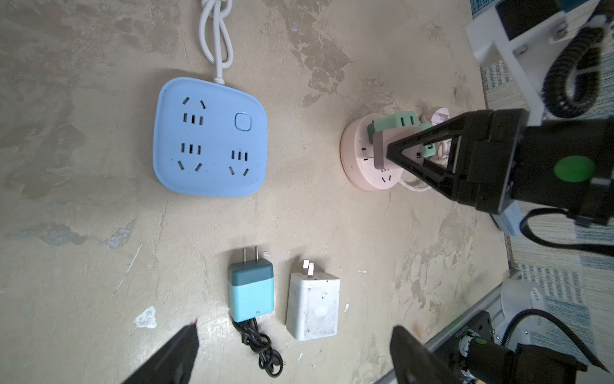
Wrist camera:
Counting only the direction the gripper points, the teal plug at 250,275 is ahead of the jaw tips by 9 centimeters.
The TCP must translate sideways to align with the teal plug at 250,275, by 4 centimeters left.
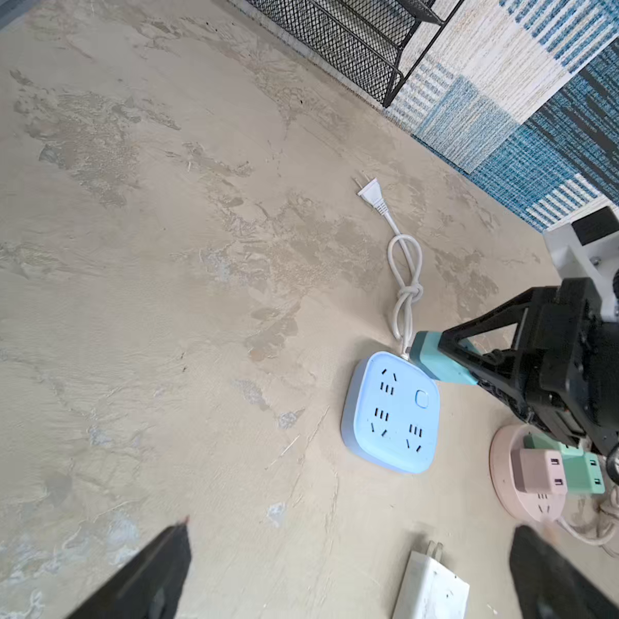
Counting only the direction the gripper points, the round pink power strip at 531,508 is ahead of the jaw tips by 20 centimeters.
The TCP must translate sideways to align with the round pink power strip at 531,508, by 21 centimeters right.
